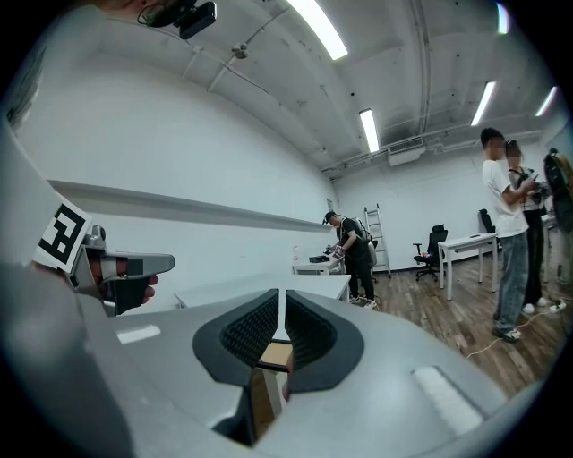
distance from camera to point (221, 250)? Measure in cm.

Estimated at 123.3 centimetres.

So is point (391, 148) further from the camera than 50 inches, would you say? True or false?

True.

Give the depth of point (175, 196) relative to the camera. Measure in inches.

About 35.0 inches from the camera.

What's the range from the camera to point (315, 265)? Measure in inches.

Its depth is about 70.5 inches.

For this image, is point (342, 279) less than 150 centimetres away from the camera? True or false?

True.

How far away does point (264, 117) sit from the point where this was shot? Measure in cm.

Close to 185.4 centimetres.

